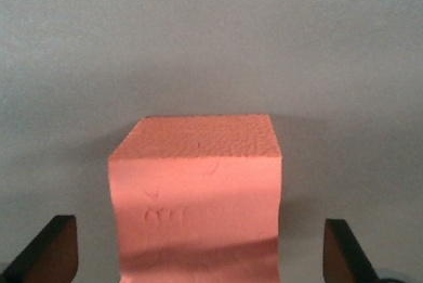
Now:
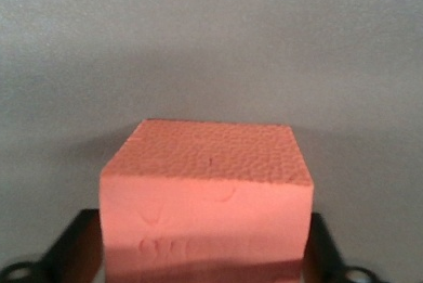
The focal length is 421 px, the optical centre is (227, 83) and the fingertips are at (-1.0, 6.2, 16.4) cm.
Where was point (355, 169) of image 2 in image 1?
[328, 148]
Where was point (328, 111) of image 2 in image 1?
[300, 99]
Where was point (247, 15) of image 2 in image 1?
[224, 22]
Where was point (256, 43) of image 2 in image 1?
[234, 45]
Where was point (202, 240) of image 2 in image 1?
[195, 208]
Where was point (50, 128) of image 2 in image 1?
[62, 131]
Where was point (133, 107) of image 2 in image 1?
[132, 108]
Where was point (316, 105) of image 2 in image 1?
[289, 95]
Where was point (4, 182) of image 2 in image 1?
[25, 181]
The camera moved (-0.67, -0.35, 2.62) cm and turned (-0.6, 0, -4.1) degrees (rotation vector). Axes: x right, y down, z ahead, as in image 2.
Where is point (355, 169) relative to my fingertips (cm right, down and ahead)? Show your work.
In image 1: (328, 148)
Lens distortion: small
With the camera's turn undone = (328, 148) rotated by (0.6, 0, 4.1) degrees = (323, 151)
Parallax in x = 323 - 355 = -32 px
Pixels from centre = 323 - 227 = 96 px
Depth = (focal length * move right - pixels from centre * move ahead) / parallax = (421 * (-0.67) - 96 * 2.62) / (-32) = (-282.07 - 251.52) / (-32) = -533.59 / (-32) = 16.7 cm
Right of the camera = (x - centre x) * depth / focal length = (355 - 227) * 16.7 / 421 = 5.1 cm
Down from the camera = (y - centre y) * depth / focal length = (169 - 83) * 16.7 / 421 = 3.4 cm
Offset = (right, down, depth) - fingertips = (5.1, 3.4, 16.7) - (-1.0, 6.2, 16.4) = (6.1, -2.8, 0.3) cm
Between the fingers? no
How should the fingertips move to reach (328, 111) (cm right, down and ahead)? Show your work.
In image 1: (300, 99)
Lens distortion: small
With the camera's turn undone = (300, 99) rotated by (0.6, 0, 4.1) degrees = (299, 100)
Parallax in x = 299 - 328 = -29 px
Pixels from centre = 299 - 227 = 72 px
Depth = (focal length * move right - pixels from centre * move ahead) / parallax = (421 * (-0.67) - 72 * 2.62) / (-29) = (-282.07 - 188.64) / (-29) = -470.71 / (-29) = 16.2 cm
Right of the camera = (x - centre x) * depth / focal length = (328 - 227) * 16.2 / 421 = 3.9 cm
Down from the camera = (y - centre y) * depth / focal length = (111 - 83) * 16.2 / 421 = 1.1 cm
Offset = (right, down, depth) - fingertips = (3.9, 1.1, 16.2) - (-1.0, 6.2, 16.4) = (4.9, -5.1, -0.2) cm
Between the fingers? no
